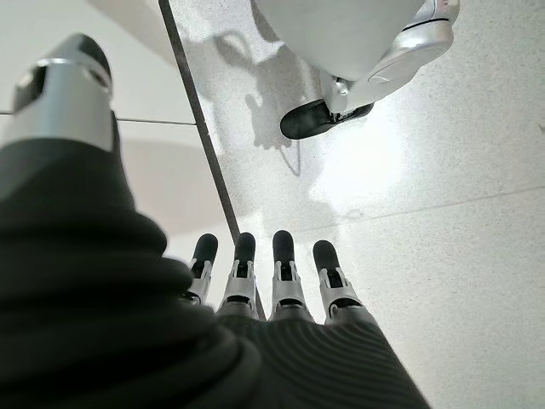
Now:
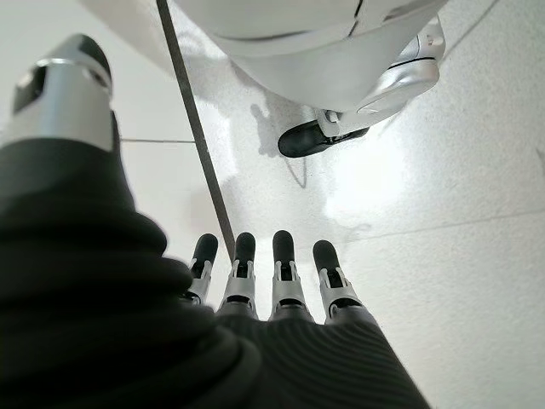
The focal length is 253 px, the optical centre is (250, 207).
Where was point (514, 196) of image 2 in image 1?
[516, 173]
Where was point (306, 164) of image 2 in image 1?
[308, 146]
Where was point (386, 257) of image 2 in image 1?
[388, 237]
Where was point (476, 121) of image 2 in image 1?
[480, 98]
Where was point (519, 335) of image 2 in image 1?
[517, 310]
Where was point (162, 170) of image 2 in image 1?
[164, 153]
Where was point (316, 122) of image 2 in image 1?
[320, 101]
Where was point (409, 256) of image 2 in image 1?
[411, 235]
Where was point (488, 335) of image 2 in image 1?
[487, 310]
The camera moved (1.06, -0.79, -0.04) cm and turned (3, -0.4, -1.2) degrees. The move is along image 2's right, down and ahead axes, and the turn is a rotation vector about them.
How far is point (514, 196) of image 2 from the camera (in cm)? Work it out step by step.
Match in image 1: (516, 173)
Lens distortion: small
Corrected for the turn = (516, 173) rotated by (-3, 0.4, 1.2) degrees = (519, 192)
Parallax in x = 519 − 514 = 5 px, too small to triangulate
Depth ≈ 48.4 cm
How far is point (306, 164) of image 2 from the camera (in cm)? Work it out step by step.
Match in image 1: (308, 146)
Lens distortion: small
Corrected for the turn = (308, 146) rotated by (-3, 0.4, 1.2) degrees = (310, 161)
Parallax in x = 310 − 306 = 4 px, too small to triangulate
Depth ≈ 56.7 cm
